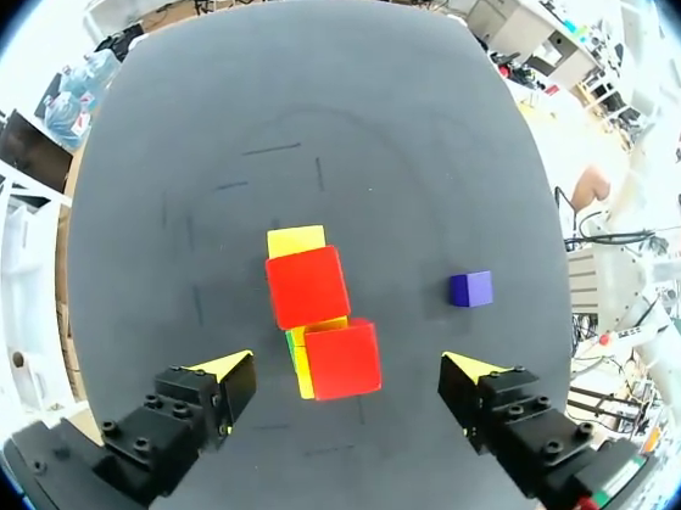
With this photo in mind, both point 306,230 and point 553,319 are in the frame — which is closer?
point 306,230

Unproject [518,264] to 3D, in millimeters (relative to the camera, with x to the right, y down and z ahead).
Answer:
(210, 10, 251)

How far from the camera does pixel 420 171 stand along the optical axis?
0.251 metres

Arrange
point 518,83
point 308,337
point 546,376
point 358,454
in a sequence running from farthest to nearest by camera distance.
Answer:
point 518,83 → point 546,376 → point 358,454 → point 308,337

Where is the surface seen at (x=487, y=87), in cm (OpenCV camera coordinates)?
(23.6, -27.5, 29.8)

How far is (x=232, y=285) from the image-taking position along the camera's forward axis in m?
0.212

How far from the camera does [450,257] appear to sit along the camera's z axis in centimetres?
24.0

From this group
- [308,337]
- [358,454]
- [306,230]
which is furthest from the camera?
[358,454]

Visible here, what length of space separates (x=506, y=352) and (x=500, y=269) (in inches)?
3.79

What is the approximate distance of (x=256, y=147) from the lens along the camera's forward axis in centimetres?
23.4

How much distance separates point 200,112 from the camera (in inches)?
9.24

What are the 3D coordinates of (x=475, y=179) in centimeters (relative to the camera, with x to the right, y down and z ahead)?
(15.6, -8.9, 26.0)

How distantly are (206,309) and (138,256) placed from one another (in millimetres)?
99

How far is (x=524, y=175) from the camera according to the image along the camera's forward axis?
0.275 m

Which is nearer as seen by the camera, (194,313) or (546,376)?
(194,313)

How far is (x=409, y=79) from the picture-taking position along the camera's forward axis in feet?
0.903

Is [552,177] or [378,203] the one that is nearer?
[378,203]

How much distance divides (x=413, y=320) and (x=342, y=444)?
0.142m

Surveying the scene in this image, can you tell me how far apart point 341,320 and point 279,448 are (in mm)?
190

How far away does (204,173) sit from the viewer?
0.736 feet

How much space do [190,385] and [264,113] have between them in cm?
26.8

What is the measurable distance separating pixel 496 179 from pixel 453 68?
7.96 inches

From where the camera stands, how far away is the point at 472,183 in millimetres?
258
